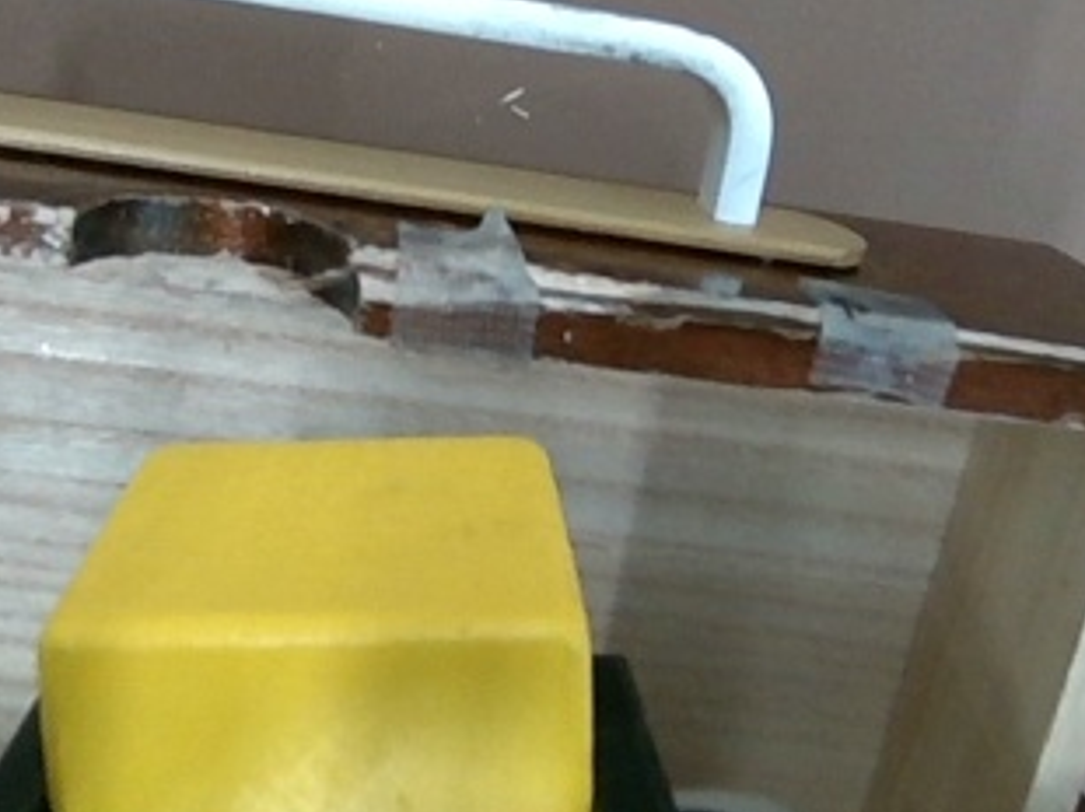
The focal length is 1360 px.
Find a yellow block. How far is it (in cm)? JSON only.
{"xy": [320, 712], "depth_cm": 12.4}
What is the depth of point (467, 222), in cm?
20.9
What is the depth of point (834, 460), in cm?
27.2
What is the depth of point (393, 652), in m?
0.12
